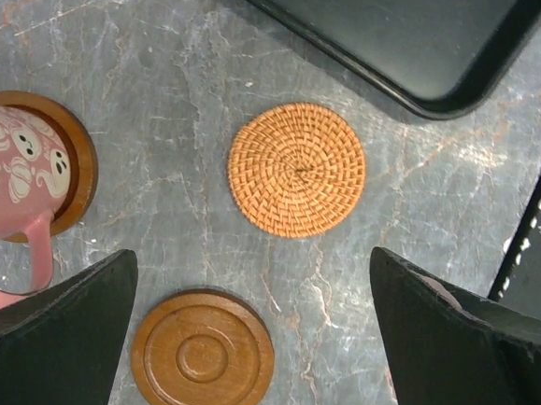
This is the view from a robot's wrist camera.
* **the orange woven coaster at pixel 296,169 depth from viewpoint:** 0.293 m
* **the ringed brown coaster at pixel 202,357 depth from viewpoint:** 0.308 m
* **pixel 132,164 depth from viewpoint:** 0.296 m
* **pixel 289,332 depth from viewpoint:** 0.314 m
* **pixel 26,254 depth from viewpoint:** 0.302 m
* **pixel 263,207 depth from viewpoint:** 0.296 m
